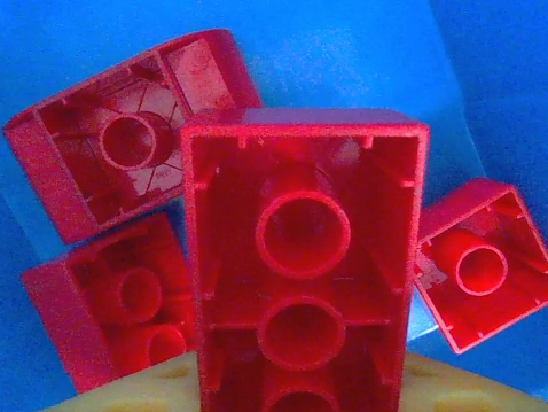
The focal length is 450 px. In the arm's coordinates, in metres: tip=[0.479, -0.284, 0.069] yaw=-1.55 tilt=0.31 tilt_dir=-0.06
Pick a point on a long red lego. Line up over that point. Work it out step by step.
Long red lego: pixel (305, 276)
Where the gripper would land: (296, 376)
Error right in the image ≈ 0.002 m
Error up in the image ≈ 0.029 m
Image right, in the arm's axes = (cos(yaw), sin(yaw)) = (cos(-1.55), sin(-1.55)) = (0.021, -1.000)
Image up, in the arm's axes = (-sin(yaw), cos(yaw)) = (1.000, 0.021)
Move = error right * image right + error up * image up = 0.002 * (0.021, -1.000) + 0.029 * (1.000, 0.021) = (0.029, -0.001) m
Goal = tip + move = (0.479, -0.284) + (0.029, -0.001) = (0.508, -0.285) m
Distance to move = sqrt(0.029^2 + (-0.001)^2) = 0.029 m
Lined up before the move (within 0.02 m)? 0.029 >= 0.02, so no
